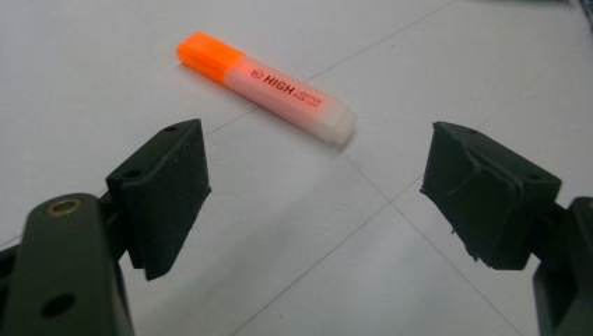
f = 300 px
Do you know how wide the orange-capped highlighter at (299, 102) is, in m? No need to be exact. 0.02 meters
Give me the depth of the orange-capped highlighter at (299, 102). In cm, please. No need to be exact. 17 centimeters
